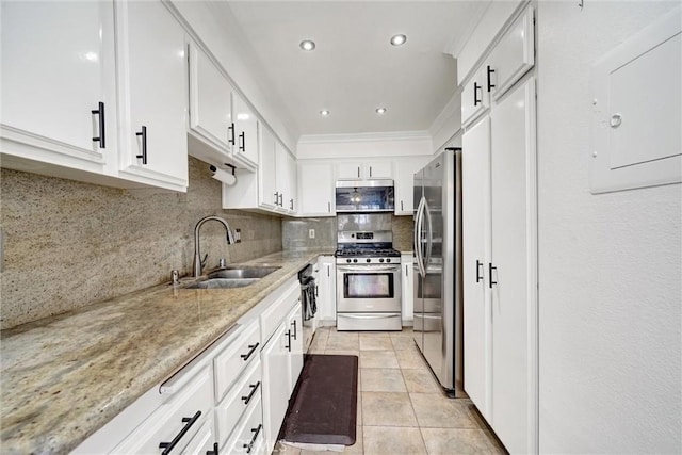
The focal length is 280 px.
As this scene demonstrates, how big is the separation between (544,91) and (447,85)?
1.51 metres

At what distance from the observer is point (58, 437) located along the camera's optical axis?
41 centimetres

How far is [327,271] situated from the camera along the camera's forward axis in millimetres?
3418

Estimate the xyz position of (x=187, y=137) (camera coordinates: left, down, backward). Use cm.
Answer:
(75, -43, -134)

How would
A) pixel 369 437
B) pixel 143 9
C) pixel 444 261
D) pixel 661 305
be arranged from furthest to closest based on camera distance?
pixel 444 261
pixel 369 437
pixel 143 9
pixel 661 305

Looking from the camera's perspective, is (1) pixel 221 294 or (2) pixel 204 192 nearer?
(1) pixel 221 294

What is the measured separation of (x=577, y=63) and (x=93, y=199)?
74.2 inches

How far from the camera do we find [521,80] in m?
1.25

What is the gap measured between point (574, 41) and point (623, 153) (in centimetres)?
47

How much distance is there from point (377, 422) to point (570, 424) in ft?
3.65

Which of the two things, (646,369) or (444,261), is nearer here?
(646,369)

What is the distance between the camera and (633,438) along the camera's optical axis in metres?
0.75

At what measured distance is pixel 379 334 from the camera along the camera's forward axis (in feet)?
10.7

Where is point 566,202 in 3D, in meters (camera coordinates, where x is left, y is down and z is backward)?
(-0.80, -0.09, -0.98)

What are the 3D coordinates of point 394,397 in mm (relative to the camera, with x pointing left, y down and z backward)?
(-392, 1241, -2010)

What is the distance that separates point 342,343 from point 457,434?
1.51m

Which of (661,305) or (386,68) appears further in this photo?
(386,68)

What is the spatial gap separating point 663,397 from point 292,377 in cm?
173

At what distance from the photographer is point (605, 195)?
818 mm

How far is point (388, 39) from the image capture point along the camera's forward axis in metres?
1.82

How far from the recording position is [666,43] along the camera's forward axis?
0.65 metres

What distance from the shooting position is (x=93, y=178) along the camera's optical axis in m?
1.00

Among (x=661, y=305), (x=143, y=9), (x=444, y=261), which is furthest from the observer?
(x=444, y=261)
